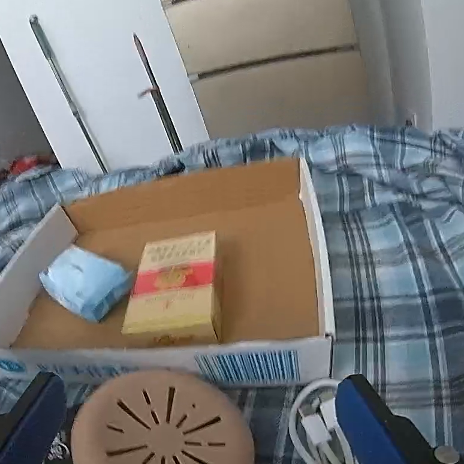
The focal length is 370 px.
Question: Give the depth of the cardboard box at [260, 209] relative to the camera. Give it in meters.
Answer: Somewhere near 0.309m.

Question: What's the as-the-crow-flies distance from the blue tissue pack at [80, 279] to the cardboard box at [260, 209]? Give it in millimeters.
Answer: 159mm

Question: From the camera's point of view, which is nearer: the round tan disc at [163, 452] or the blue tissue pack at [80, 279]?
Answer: The round tan disc sits closer.

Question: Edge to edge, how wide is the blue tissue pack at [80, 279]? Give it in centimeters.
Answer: The blue tissue pack at [80, 279]: about 4.6cm.

